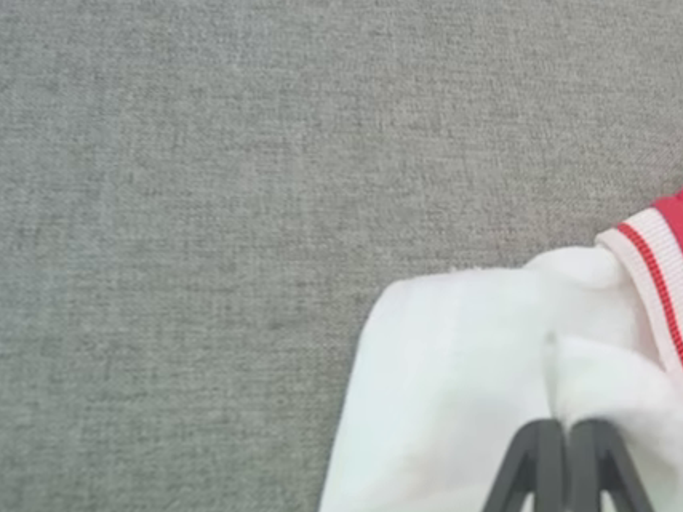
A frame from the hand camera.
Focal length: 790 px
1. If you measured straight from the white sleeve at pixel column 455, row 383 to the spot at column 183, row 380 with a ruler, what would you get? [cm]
5.1 cm
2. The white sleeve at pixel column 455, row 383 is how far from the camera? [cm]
13.9 cm
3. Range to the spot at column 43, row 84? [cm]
20.0 cm
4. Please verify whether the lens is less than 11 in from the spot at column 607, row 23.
yes
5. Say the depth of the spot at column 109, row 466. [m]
0.150 m
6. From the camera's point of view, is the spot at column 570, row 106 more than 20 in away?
no
